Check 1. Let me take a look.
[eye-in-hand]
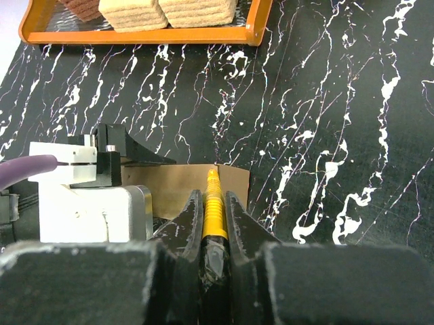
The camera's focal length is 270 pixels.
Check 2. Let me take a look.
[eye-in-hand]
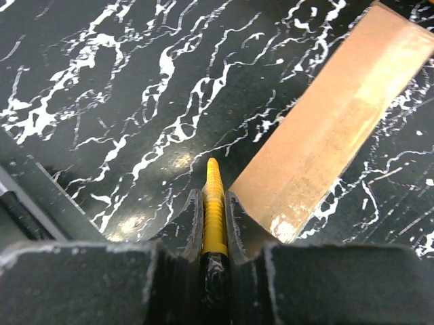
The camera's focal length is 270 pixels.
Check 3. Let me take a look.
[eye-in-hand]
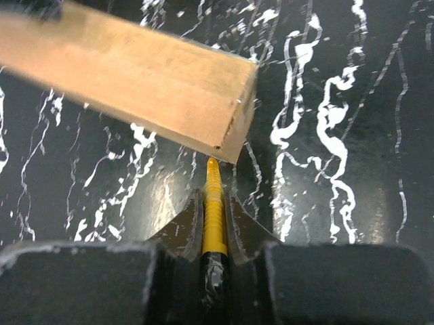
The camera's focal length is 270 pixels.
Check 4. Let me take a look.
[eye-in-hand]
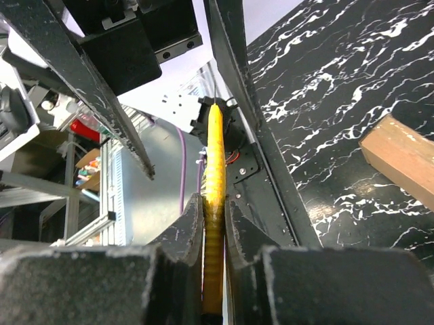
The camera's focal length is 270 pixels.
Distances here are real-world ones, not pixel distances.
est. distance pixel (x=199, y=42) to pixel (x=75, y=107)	0.656 m
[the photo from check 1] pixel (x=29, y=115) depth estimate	0.506 m
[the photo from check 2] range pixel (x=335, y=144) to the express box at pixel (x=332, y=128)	0.011 m
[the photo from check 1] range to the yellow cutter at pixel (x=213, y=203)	0.128 m
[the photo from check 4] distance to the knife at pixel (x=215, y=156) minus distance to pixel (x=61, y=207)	-2.273 m
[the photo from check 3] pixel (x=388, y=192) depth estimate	0.220 m
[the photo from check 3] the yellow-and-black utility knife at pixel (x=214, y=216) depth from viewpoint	0.115 m
